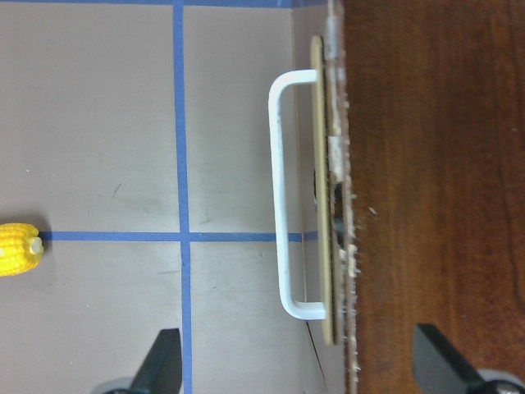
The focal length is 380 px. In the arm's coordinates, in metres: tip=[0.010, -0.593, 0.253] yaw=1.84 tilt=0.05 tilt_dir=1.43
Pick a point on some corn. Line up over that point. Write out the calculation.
Corn: at (20, 244)
Spot straight below the gripper: (277, 262)
Offset right in the image ≈ -0.241 m
Offset up in the image ≈ -0.009 m (measured in the arm's xy plane; from this camera angle, the point appears above the landing spot)
Image right, in the arm's axes = (cos(yaw), sin(yaw)) = (cos(1.84), sin(1.84)) = (-0.266, 0.964)
Image up, in the arm's axes = (-sin(yaw), cos(yaw)) = (-0.964, -0.266)
Move = offset right * image right + offset up * image up = -0.241 * (-0.266, 0.964) + (-0.009) * (-0.964, -0.266) = (0.073, -0.230) m
Goal = tip + move = (0.010, -0.593) + (0.073, -0.230) = (0.083, -0.823) m
Length of the move = sqrt(0.073^2 + (-0.230)^2) = 0.241 m
Lined up before the move (within 0.02 m)? 0.241 >= 0.02, so no
